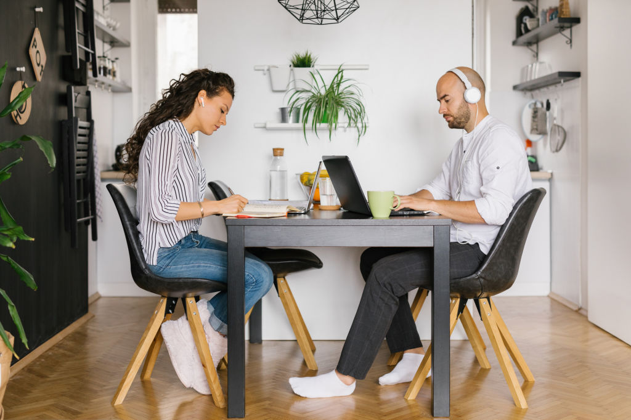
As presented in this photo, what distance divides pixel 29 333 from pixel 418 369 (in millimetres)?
1938

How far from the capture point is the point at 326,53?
3.29 m

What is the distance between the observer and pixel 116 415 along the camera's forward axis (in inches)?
89.3

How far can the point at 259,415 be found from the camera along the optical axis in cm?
225

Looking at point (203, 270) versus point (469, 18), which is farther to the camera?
point (469, 18)

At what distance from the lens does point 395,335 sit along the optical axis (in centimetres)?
279

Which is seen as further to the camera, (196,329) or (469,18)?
(469,18)

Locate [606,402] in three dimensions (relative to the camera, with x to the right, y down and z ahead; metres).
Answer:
(1.15, 0.76, 2.38)

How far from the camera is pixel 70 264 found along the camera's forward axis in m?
3.66

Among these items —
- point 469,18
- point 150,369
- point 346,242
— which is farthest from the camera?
point 469,18

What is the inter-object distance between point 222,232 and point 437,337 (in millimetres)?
1522

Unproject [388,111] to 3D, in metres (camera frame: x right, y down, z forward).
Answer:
(0.40, -0.54, 3.30)

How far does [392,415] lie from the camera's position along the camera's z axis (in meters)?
2.26

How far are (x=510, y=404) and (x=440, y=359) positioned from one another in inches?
16.1

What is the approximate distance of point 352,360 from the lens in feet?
7.64

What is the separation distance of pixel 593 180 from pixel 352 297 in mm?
1589

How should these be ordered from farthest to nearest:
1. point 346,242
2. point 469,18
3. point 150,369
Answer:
point 469,18, point 150,369, point 346,242

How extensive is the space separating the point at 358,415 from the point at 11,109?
63.1 inches

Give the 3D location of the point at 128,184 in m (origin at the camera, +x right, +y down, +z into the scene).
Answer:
(-0.84, -0.11, 2.70)

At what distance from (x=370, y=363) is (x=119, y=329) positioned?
190cm

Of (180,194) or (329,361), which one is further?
(329,361)

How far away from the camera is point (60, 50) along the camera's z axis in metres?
3.51

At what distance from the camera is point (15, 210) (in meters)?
2.87
